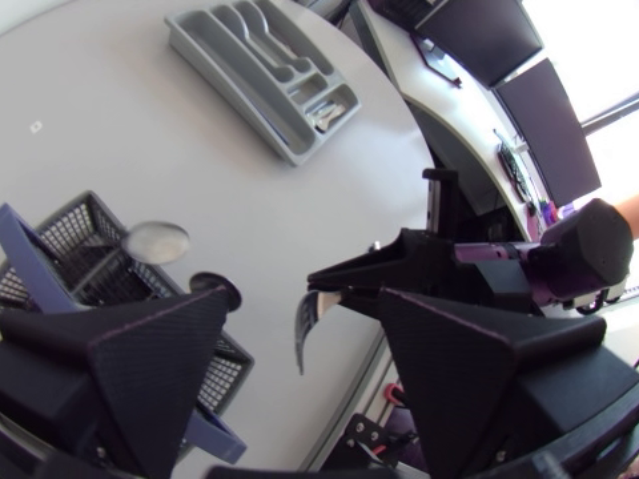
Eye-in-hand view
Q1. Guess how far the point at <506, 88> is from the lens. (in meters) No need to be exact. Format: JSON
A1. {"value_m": 1.25}

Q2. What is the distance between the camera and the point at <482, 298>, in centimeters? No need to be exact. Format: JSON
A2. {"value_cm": 16}

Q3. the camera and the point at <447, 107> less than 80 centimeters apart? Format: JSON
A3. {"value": false}

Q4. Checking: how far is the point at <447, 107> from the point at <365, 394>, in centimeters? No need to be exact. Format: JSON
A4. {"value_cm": 108}

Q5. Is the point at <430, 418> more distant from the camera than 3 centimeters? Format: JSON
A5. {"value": true}

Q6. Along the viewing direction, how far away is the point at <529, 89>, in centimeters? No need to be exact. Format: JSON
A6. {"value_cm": 118}

